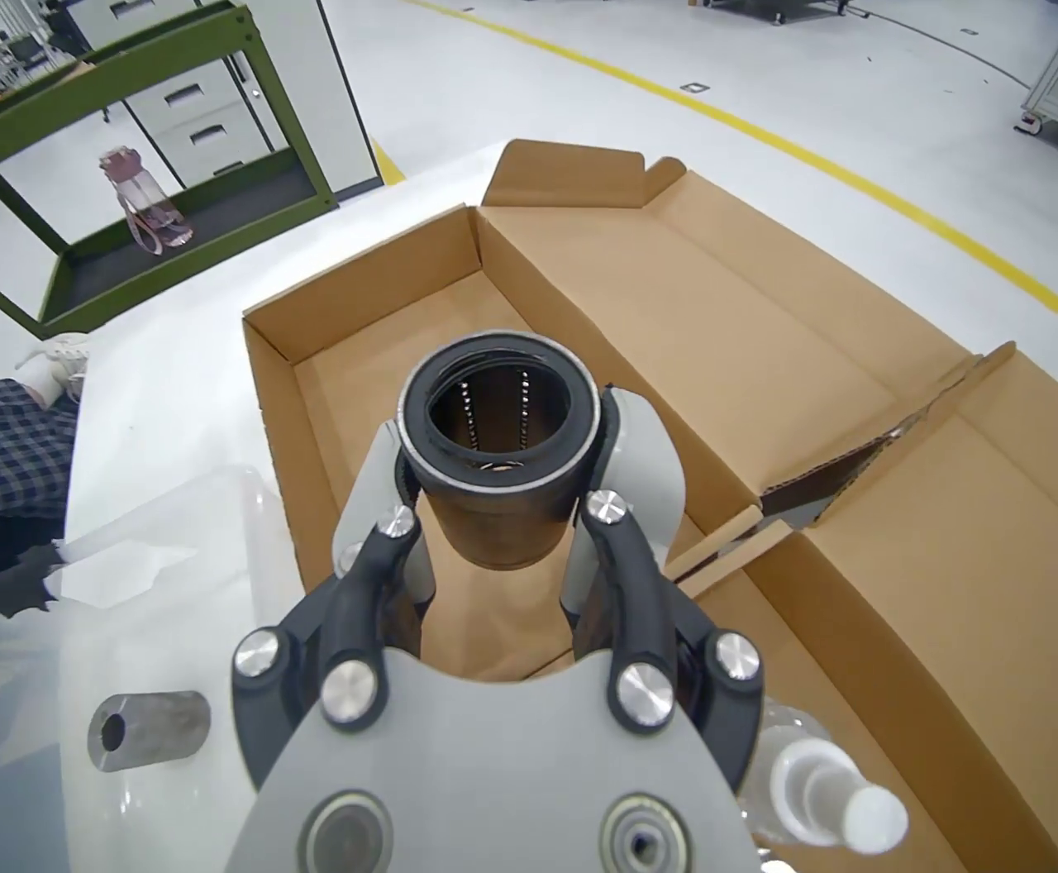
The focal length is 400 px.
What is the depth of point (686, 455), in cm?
21.9
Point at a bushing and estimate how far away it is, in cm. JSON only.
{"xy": [150, 731], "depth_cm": 19.1}
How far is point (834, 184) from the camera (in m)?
1.37
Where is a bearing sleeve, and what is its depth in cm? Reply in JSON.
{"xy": [496, 495], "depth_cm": 9.4}
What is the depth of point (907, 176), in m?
1.38
